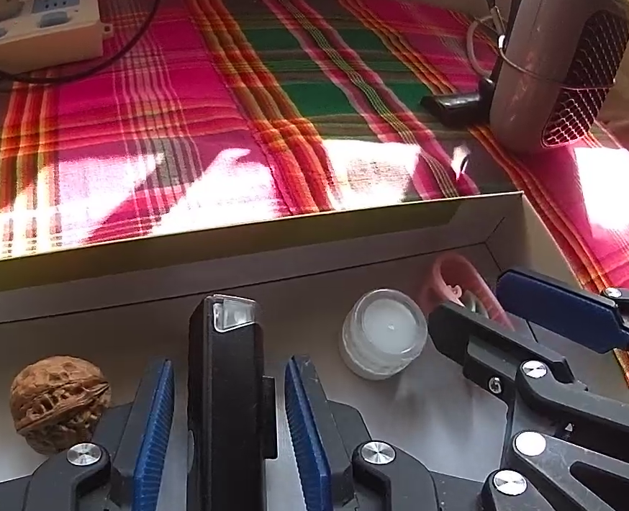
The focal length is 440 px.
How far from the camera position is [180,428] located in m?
0.123

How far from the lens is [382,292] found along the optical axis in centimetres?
14.7

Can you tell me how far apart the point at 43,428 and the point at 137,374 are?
39 mm

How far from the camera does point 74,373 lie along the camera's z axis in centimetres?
10.3

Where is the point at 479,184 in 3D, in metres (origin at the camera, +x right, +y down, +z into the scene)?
(0.094, -0.039, 0.236)

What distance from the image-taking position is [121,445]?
0.075 meters

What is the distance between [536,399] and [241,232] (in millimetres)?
95

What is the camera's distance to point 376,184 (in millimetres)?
209

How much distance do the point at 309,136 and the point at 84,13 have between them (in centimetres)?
16.4

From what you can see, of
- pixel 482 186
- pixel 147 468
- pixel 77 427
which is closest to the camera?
pixel 147 468

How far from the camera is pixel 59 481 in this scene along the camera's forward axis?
0.062 meters

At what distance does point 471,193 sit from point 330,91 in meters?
0.102

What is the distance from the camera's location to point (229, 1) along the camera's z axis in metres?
0.316

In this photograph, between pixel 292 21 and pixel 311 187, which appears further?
pixel 292 21

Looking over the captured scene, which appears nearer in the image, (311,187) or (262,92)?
(311,187)

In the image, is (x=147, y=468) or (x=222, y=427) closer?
(x=147, y=468)

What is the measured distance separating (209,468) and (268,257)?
0.237 feet

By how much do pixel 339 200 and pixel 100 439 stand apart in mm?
147

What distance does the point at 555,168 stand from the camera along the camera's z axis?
273 millimetres

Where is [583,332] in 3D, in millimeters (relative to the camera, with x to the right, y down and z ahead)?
(97, 26, 136)

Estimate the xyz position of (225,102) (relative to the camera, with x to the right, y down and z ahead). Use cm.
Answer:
(-4.5, -8.2, 22.4)

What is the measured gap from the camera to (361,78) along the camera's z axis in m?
0.275

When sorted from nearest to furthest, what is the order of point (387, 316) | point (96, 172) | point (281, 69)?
point (387, 316)
point (96, 172)
point (281, 69)
